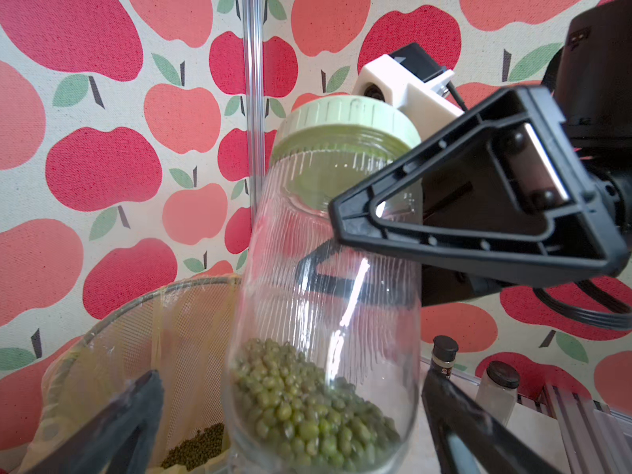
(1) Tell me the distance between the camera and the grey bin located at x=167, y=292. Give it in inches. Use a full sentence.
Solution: From the lens, the grey bin located at x=167, y=292 is about 12.9 in away.
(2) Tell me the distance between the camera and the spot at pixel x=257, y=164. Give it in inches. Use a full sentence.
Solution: From the lens, the spot at pixel x=257, y=164 is about 29.5 in away.
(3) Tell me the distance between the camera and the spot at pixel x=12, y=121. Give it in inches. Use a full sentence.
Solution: From the lens, the spot at pixel x=12, y=121 is about 12.9 in away.
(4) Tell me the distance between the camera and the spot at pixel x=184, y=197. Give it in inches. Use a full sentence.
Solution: From the lens, the spot at pixel x=184, y=197 is about 23.1 in away.
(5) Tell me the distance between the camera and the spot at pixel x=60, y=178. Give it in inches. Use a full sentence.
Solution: From the lens, the spot at pixel x=60, y=178 is about 15.0 in away.
